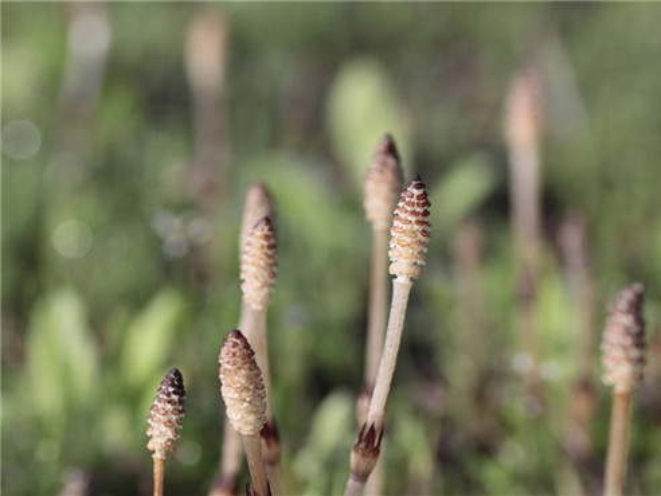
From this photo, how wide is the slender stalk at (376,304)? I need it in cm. 0.4 cm.
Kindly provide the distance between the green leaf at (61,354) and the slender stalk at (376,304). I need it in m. 0.137 m.
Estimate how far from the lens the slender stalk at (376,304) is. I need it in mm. 350 mm.
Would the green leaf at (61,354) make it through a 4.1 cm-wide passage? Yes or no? Yes.
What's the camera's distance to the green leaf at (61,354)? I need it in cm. 44.7 cm.
